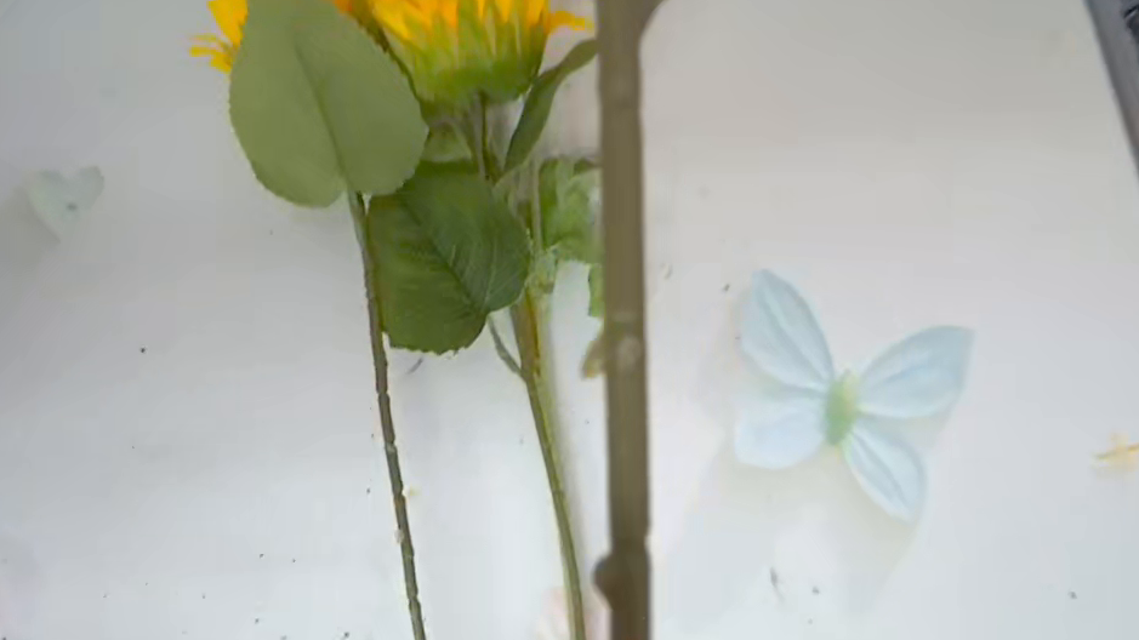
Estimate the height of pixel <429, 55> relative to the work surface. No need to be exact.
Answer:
67 mm
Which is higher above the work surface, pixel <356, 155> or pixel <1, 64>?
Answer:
pixel <356, 155>
